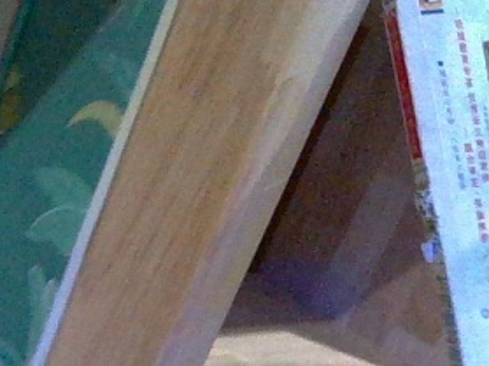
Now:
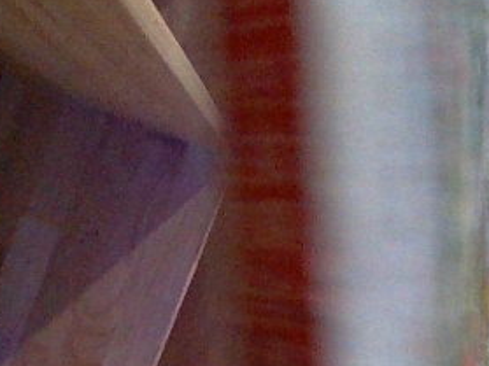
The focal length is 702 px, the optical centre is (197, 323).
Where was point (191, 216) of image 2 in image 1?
out of view
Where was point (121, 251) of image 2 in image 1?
hidden
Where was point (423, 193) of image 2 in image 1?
moved
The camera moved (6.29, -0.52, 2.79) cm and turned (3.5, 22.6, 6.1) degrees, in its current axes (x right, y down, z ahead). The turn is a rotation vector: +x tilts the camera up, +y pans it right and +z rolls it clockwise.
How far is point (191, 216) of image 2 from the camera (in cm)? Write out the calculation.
In image 1: out of view, so can't triangulate
Estimated depth ≈ 73.2 cm
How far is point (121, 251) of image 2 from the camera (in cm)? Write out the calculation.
In image 1: hidden, so can't triangulate
Estimated depth ≈ 74.4 cm
